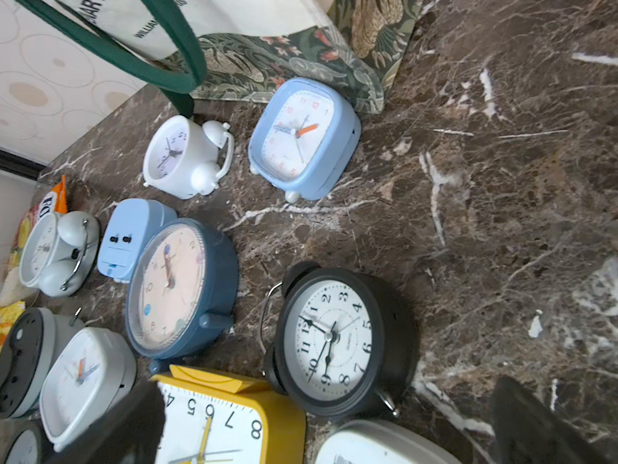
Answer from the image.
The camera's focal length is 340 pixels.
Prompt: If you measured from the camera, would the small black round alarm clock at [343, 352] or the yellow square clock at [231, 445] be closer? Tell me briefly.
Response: The small black round alarm clock.

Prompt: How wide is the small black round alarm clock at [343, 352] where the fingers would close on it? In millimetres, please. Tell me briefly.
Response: It's about 91 millimetres across.

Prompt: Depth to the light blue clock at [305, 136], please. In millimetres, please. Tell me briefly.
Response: Close to 291 millimetres.

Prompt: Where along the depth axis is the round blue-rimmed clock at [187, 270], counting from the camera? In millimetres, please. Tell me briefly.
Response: Its depth is about 328 millimetres.

